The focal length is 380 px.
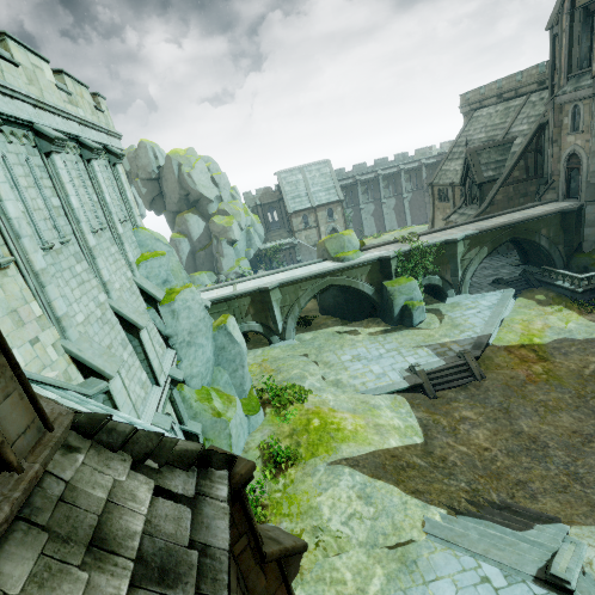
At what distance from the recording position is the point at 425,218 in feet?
221

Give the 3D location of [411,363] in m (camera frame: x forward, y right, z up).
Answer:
(22.61, 6.70, -3.99)

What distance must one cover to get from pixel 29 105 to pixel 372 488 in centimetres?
1650

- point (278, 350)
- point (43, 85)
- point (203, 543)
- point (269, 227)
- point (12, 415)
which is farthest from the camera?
point (269, 227)

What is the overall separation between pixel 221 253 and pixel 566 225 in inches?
1579

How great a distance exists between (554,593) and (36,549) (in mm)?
13700

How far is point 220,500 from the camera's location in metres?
3.67

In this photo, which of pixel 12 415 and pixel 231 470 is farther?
pixel 231 470

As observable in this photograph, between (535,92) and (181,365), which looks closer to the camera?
(181,365)

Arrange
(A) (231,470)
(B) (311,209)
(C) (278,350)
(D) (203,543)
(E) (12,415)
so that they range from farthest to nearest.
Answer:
(B) (311,209) → (C) (278,350) → (A) (231,470) → (D) (203,543) → (E) (12,415)

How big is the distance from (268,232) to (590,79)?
4370cm

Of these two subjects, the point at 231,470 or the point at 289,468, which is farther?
the point at 289,468

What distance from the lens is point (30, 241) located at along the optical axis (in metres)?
8.34

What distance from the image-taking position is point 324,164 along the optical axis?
6176cm

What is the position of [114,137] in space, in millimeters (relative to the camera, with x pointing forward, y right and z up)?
(17531, -8286, 7109)

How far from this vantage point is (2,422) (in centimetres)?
261

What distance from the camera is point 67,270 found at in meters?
10.1

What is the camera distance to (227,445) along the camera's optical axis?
1578cm

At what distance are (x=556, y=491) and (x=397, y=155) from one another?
62099mm

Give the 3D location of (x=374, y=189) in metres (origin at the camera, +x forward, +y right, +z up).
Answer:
(65.16, 12.52, 17.49)

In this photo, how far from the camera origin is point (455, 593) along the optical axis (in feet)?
35.3

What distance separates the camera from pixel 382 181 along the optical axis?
65046 mm

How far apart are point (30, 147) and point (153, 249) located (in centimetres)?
766
